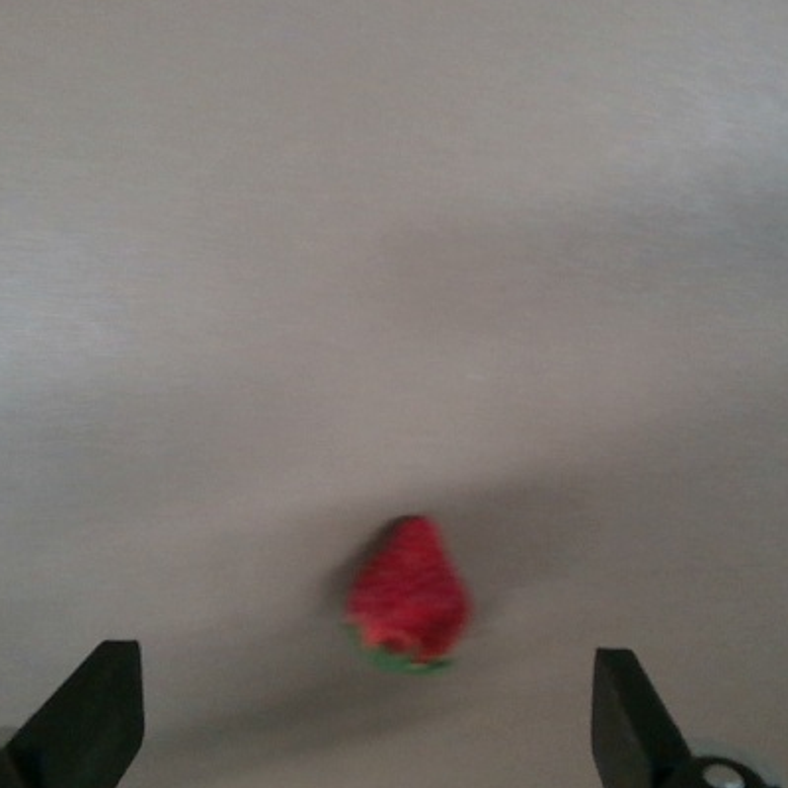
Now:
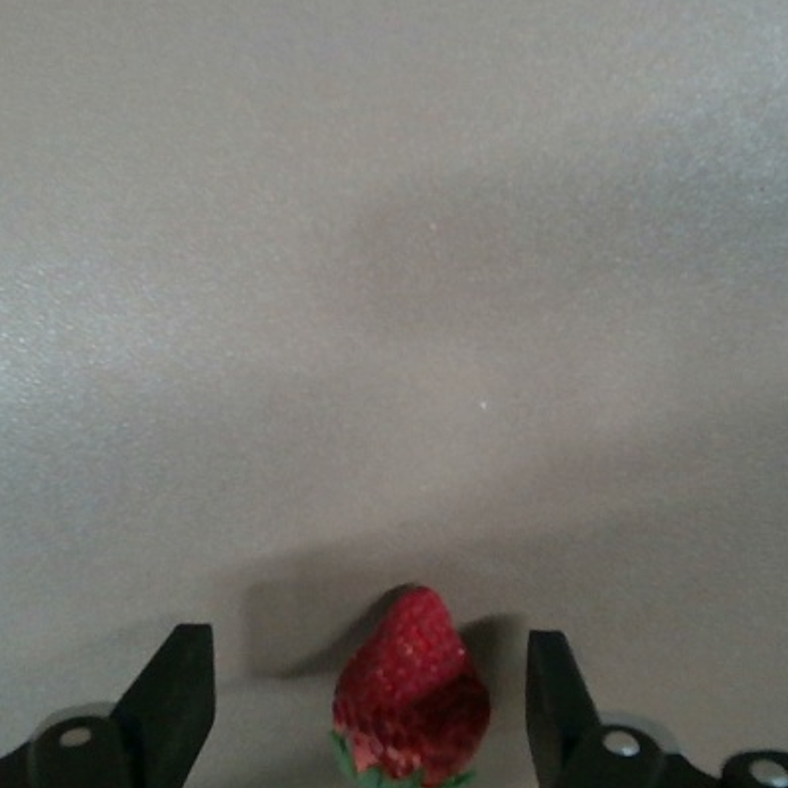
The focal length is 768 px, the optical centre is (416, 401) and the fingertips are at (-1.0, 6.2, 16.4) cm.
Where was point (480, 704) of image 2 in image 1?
[465, 598]
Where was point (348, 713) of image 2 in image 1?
[357, 607]
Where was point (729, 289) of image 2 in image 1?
[666, 297]
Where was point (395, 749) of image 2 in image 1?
[398, 633]
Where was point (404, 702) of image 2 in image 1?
[406, 599]
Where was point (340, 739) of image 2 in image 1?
[349, 627]
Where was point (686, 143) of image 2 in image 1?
[638, 184]
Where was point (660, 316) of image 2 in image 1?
[613, 315]
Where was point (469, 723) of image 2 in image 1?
[461, 613]
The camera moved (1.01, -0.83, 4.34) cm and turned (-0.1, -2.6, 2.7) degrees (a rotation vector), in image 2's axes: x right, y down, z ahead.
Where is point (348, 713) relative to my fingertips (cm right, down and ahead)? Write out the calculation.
Same point in image 1: (357, 607)
Lens distortion: small
With the camera's turn undone = (357, 607) rotated by (0.1, 2.6, -2.7) degrees = (402, 607)
Shift in y = 607 − 713 = -106 px
Pixels from centre = 607 − 401 = 206 px
Depth = (focal length × move down − pixels from centre × move ahead) ÷ shift = (768 × (-0.83) − 206 × 4.34) ÷ (-106) = (-637.44 − 894.04) ÷ (-106) = -1531.48 ÷ (-106) = 14.4 cm
Right of the camera = (x − centre x) × depth ÷ focal length = (348 − 416) × 14.4 ÷ 768 = -1.3 cm
Down from the camera = (y − centre y) × depth ÷ focal length = (713 − 401) × 14.4 ÷ 768 = 5.9 cm
From the fingertips = (right, down, depth) − fingertips = (-1.3, 5.9, 14.4) − (-1.0, 6.2, 16.4) = (-0.3, -0.3, -2.0) cm
Would the fingertips close on that exact spot? yes
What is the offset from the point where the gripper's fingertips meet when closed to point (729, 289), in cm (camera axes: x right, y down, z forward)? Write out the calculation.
Same point in image 1: (666, 297)
Lens distortion: small
With the camera's turn undone = (666, 297) rotated by (0.1, 2.6, -2.7) degrees = (700, 281)
Shift in x = 700 − 729 = -29 px
Pixels from centre = 700 − 416 = 284 px
Depth = (focal length × move right − pixels from centre × move ahead) ÷ shift = (768 × 1.01 − 284 × 4.34) ÷ (-29) = (775.68 − 1232.56) ÷ (-29) = -456.88 ÷ (-29) = 15.8 cm
Right of the camera = (x − centre x) × depth ÷ focal length = (729 − 416) × 15.8 ÷ 768 = 6.4 cm
Down from the camera = (y − centre y) × depth ÷ focal length = (289 − 401) × 15.8 ÷ 768 = -2.3 cm
From the fingertips = (right, down, depth) − fingertips = (6.4, -2.3, 15.8) − (-1.0, 6.2, 16.4) = (7.4, -8.5, -0.6) cm
Would the fingertips close on that exact spot? no
